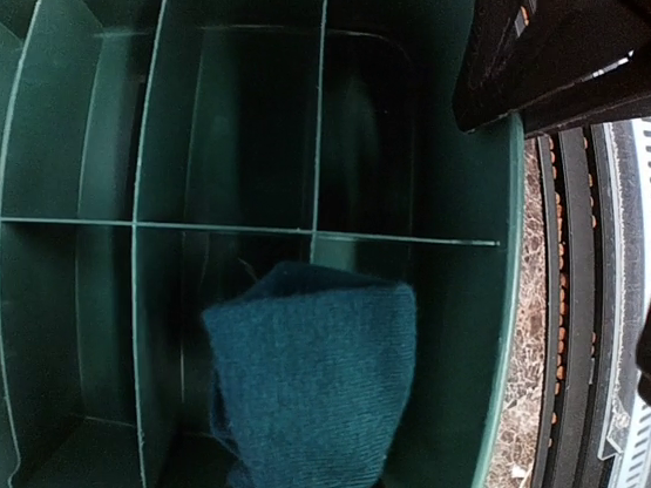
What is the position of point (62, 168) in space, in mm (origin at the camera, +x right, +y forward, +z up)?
(-123, 159, 36)

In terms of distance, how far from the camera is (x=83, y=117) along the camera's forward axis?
0.567 ft

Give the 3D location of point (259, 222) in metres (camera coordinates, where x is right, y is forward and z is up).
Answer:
(-0.031, 0.187, 0.010)

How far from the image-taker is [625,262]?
0.692 feet

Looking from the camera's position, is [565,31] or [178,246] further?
[178,246]

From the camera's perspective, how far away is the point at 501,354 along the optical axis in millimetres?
115

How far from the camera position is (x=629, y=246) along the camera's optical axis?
0.692 feet

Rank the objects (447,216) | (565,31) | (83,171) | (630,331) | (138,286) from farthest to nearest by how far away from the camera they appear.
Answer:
(630,331) > (83,171) > (447,216) > (138,286) > (565,31)

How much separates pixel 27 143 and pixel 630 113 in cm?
20.5

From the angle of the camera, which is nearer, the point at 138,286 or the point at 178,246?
the point at 138,286

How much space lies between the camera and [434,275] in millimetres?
166

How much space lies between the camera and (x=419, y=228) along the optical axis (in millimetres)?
185

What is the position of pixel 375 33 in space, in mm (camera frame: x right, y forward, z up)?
(27, 189, 109)

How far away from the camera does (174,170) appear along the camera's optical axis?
15.9cm

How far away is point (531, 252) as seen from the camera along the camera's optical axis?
0.21 meters

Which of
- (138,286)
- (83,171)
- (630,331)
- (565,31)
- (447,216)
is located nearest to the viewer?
(565,31)

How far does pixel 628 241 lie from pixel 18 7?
37.0cm

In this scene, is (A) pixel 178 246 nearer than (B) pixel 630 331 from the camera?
Yes

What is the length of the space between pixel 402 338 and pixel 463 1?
0.429 ft

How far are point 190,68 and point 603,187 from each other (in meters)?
0.24

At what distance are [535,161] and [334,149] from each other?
0.12m

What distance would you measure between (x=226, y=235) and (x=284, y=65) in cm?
8.8

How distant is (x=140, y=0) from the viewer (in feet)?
0.51
